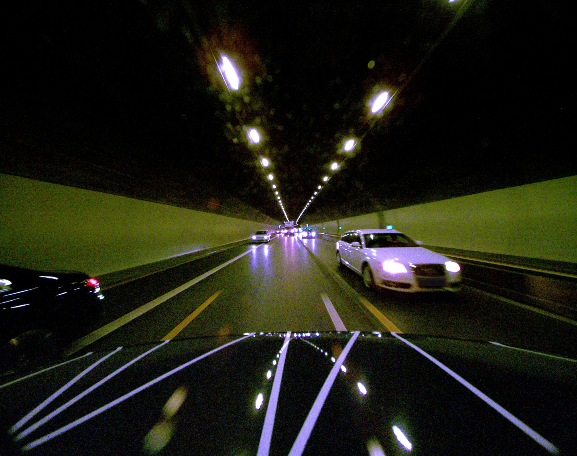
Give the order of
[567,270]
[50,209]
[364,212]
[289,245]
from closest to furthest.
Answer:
1. [50,209]
2. [567,270]
3. [289,245]
4. [364,212]

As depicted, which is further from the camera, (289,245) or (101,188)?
(289,245)

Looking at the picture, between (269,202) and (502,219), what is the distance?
1221 inches

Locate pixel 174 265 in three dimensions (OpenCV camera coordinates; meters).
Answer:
(-5.42, 1.67, 9.52)

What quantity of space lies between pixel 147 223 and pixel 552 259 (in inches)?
662

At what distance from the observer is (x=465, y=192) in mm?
10915

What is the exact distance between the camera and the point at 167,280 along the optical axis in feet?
23.1

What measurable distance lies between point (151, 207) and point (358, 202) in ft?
74.1

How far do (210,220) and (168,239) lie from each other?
5.92 m

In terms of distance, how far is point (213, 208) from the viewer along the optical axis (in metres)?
17.3

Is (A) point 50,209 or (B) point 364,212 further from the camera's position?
(B) point 364,212

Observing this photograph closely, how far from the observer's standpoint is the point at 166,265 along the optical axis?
9.81 m

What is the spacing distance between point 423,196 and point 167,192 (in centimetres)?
1623

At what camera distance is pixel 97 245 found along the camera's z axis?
740 centimetres

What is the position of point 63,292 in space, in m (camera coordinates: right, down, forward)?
(-2.77, 0.76, 2.49)

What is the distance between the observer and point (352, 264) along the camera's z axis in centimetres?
626

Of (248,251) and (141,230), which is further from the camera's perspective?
(248,251)

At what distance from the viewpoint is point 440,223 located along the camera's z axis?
1326 centimetres

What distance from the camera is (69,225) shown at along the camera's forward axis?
21.2ft

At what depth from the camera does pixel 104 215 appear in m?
7.58

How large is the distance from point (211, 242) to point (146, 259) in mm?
8087

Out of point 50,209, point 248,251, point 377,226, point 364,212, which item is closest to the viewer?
point 50,209

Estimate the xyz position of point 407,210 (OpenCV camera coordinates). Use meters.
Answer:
(9.70, -1.64, 16.71)
